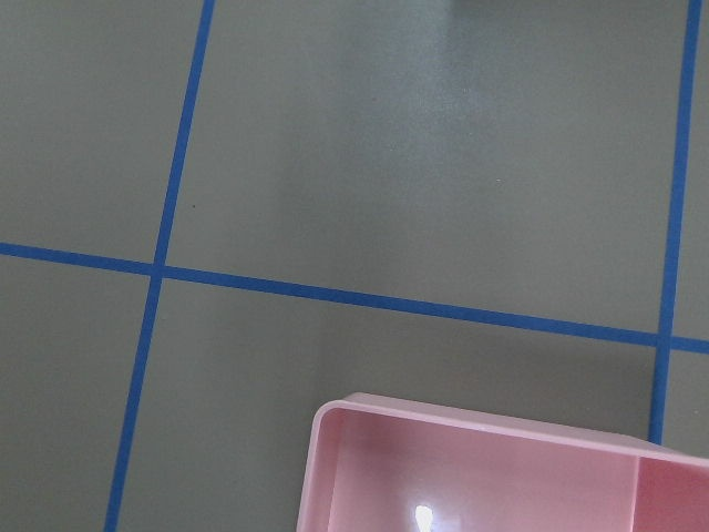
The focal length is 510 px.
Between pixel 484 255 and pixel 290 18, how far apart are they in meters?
0.260

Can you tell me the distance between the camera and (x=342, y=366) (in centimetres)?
40.7

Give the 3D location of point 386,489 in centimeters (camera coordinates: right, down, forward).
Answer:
(2.3, 17.3, 39.3)

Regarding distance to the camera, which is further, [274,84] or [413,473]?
[274,84]

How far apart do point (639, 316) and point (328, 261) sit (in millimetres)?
246

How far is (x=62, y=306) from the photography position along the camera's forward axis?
0.429 meters

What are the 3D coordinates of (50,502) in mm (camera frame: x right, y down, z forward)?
(-248, 194, 414)

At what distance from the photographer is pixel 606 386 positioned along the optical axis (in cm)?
39.2

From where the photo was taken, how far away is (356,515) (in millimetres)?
393

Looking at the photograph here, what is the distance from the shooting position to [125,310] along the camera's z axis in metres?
0.425

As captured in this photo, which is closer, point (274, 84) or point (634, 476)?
point (634, 476)

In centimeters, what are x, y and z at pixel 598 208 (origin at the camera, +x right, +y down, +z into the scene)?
(19.2, -4.4, 40.5)

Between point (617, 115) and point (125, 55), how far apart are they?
1.369 ft

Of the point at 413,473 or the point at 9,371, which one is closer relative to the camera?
the point at 413,473

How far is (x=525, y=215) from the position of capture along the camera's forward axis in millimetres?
408

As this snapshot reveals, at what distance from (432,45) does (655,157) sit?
0.657 feet

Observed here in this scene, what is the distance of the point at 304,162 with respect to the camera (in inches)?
16.77

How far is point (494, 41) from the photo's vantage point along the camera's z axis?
16.68 inches

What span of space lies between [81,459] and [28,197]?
0.740 feet

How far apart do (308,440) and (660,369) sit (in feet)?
0.907

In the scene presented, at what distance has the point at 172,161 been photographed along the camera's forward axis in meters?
0.435
